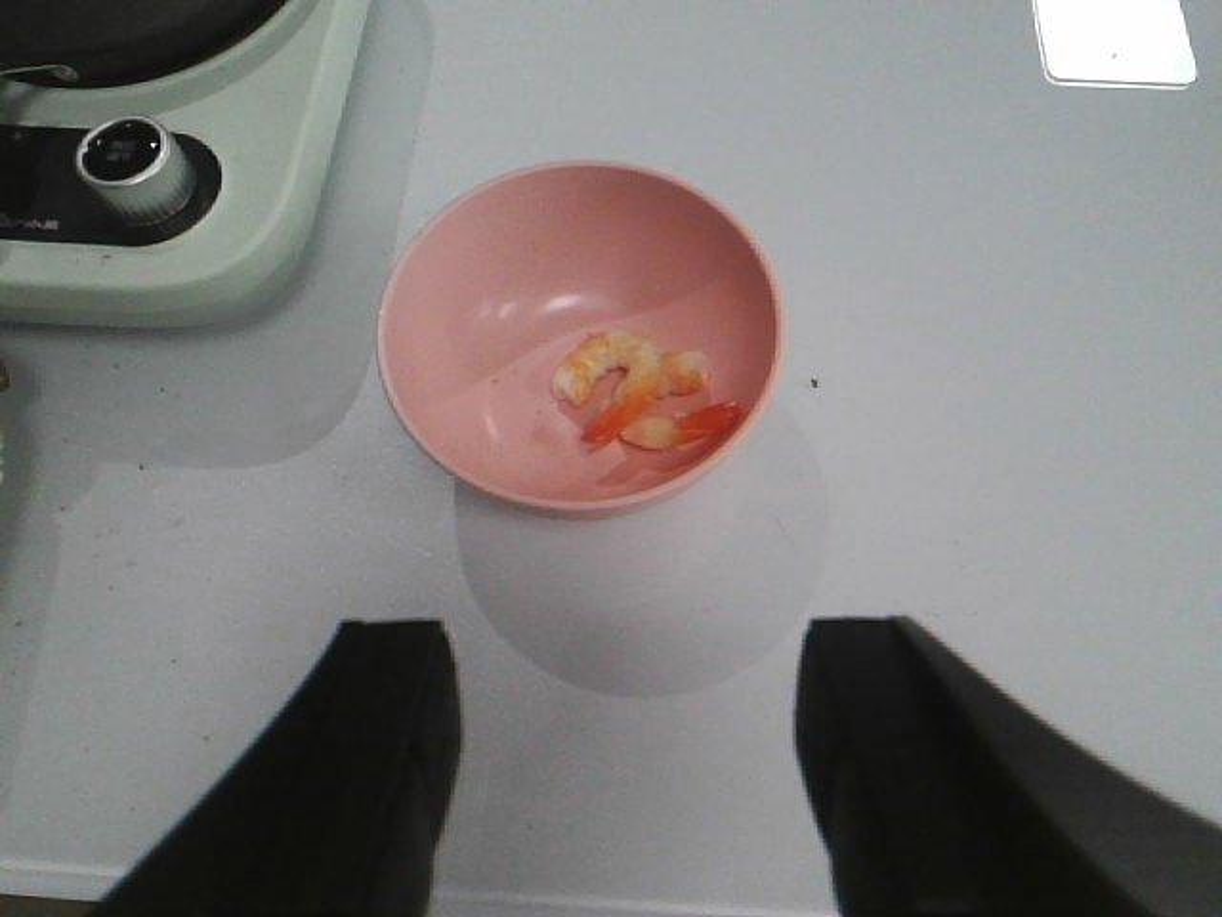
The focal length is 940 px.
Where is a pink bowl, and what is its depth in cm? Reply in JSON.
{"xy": [558, 253], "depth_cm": 35.9}
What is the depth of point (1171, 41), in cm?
43.9
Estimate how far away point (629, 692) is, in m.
0.318
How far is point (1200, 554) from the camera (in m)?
0.335
